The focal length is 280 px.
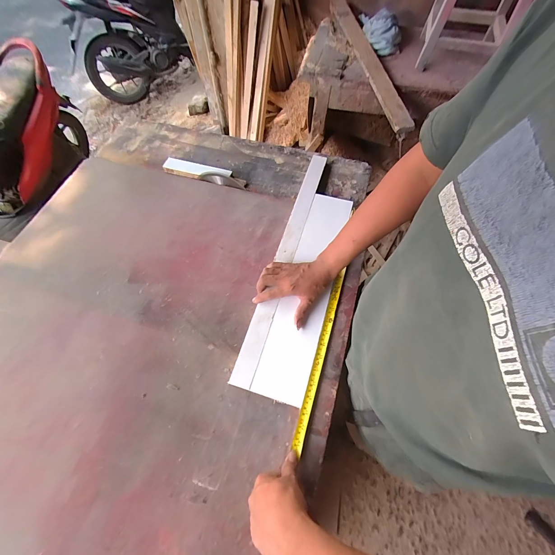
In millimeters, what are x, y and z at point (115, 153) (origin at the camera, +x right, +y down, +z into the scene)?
(-505, -387, 889)

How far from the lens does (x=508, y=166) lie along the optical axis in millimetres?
193

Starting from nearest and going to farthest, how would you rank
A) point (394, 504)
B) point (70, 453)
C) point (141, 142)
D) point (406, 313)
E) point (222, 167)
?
1. point (406, 313)
2. point (70, 453)
3. point (222, 167)
4. point (141, 142)
5. point (394, 504)

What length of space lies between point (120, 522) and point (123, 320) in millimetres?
349

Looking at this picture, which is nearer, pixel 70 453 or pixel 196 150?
pixel 70 453

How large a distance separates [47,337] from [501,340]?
776 mm

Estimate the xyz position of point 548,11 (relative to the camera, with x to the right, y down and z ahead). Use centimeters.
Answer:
(19.3, -19.0, 20.3)

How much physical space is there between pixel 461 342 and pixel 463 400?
56 millimetres

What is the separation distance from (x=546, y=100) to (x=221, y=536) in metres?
0.634

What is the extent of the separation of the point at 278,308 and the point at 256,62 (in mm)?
1574

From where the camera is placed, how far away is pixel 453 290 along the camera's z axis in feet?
0.798

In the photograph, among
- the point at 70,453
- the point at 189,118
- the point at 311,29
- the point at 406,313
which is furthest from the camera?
the point at 189,118

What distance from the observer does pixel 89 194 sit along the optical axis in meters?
0.810

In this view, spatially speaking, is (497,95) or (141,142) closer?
(497,95)

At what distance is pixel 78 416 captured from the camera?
53.7 centimetres

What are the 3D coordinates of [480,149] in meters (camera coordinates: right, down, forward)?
(0.157, -0.099, 0.220)

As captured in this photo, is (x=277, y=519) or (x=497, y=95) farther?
(x=277, y=519)

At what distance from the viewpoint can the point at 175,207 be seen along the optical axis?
2.522ft

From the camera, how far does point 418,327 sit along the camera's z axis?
0.294 meters

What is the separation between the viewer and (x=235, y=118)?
184.5 centimetres

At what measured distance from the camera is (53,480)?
491 millimetres

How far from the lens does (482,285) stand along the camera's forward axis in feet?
0.721

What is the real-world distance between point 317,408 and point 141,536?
33.9 centimetres
